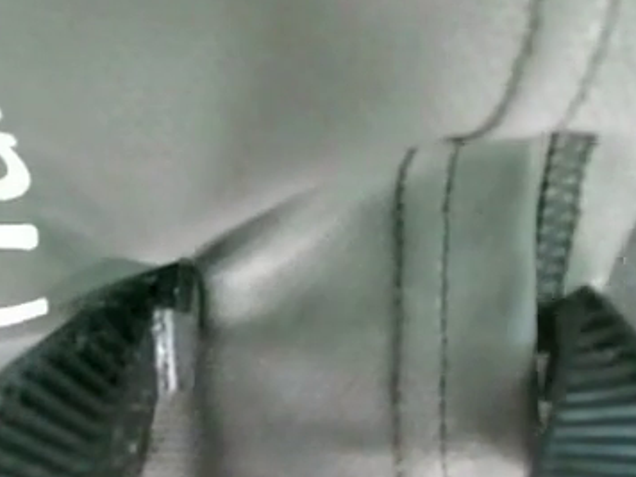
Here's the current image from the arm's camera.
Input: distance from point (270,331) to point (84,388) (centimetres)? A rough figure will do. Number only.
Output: 3
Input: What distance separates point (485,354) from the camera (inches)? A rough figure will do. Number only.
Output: 5
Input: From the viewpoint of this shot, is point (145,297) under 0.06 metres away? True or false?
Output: false
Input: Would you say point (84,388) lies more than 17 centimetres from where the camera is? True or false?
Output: false
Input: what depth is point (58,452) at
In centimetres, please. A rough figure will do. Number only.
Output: 9
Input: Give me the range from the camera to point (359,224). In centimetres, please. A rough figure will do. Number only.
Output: 11
